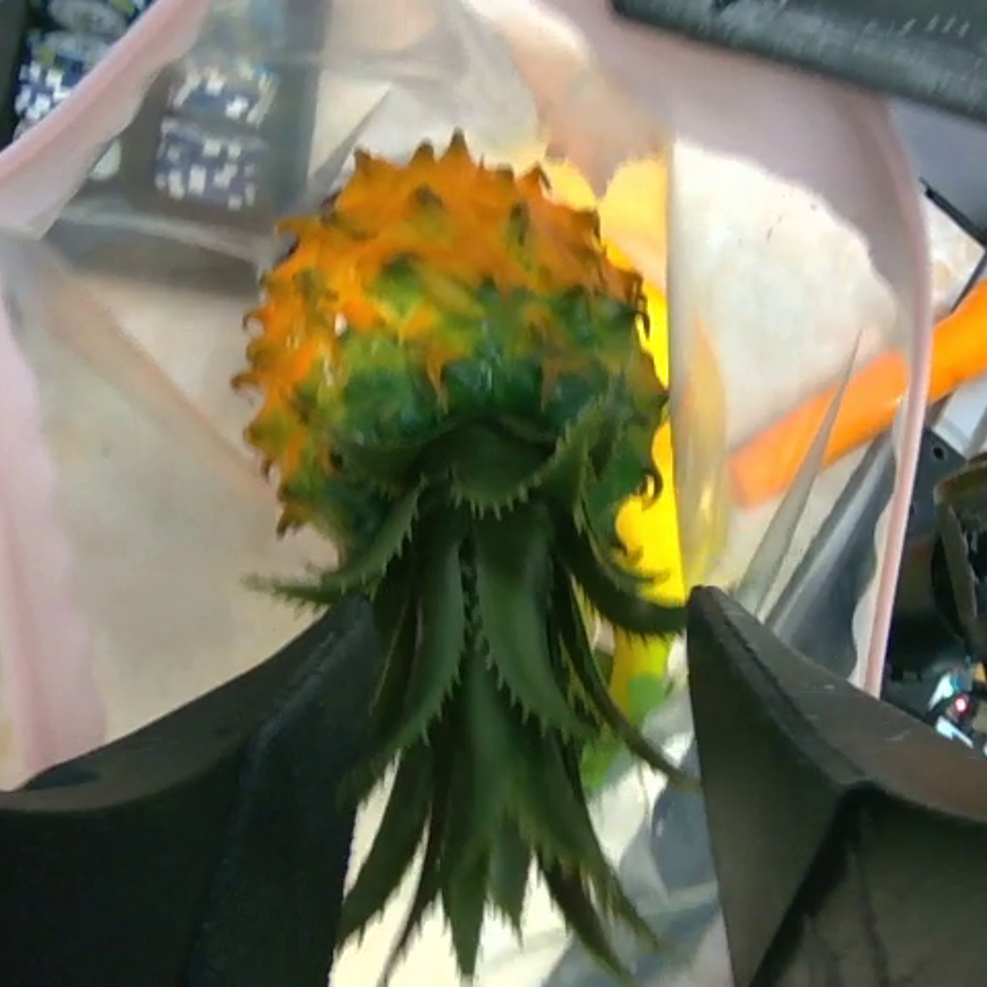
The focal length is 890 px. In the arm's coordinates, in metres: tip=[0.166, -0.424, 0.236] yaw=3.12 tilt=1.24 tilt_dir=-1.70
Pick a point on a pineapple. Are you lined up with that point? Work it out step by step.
Pineapple: at (453, 379)
Spot straight below the gripper: (525, 617)
Error right in the image ~ -0.014 m
Error up in the image ~ 0.044 m
Image right, in the arm's axes = (cos(yaw), sin(yaw)) = (cos(3.12), sin(3.12)) = (-1.000, 0.022)
Image up, in the arm's axes = (-sin(yaw), cos(yaw)) = (-0.022, -1.000)
Move = error right * image right + error up * image up = -0.014 * (-1.000, 0.022) + 0.044 * (-0.022, -1.000) = (0.013, -0.044) m
Goal = tip + move = (0.166, -0.424) + (0.013, -0.044) = (0.179, -0.468) m
Distance to move = sqrt(0.013**2 + (-0.044)**2) = 0.046 m
Lined up (within 0.02 m)? 0.046 >= 0.02, so no
